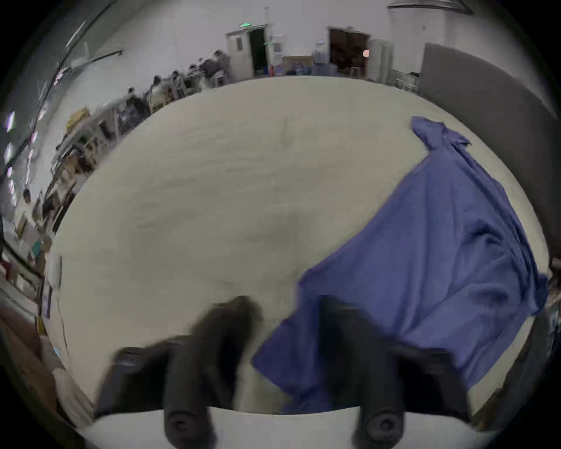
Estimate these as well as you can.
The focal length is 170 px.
Operator: So how far away from us is point (380, 93) in this picture?
Robot: 49.8 centimetres
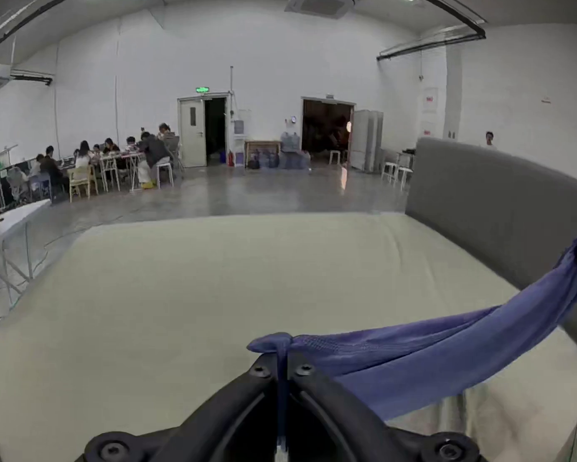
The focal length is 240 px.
Operator: So how far away from us is point (76, 312) in this picture?
Robot: 49.6 centimetres
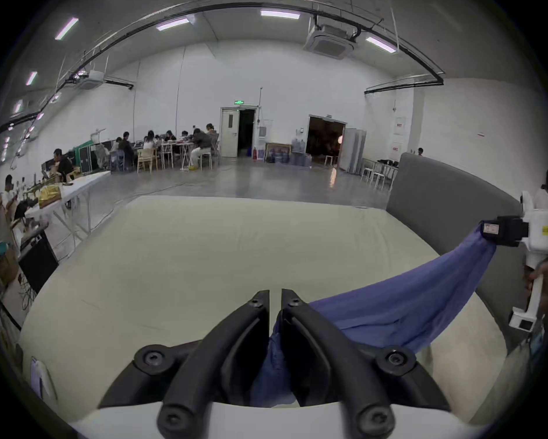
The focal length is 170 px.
Operator: So how far away from us is point (390, 96) in this picture?
Robot: 516.3 centimetres
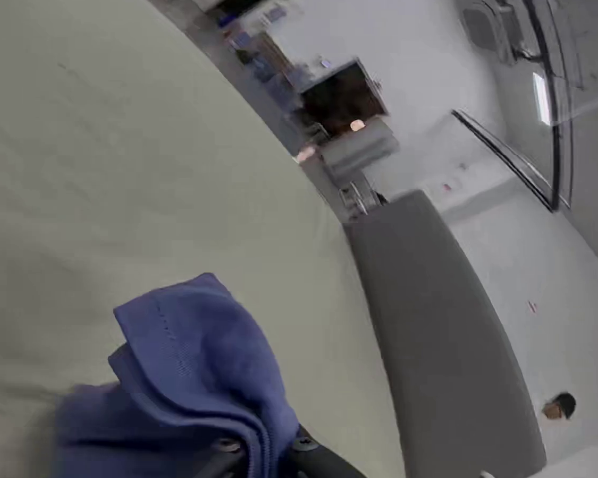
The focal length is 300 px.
Operator: So how far away from us is point (430, 399) in this picture?
Robot: 91.9 centimetres
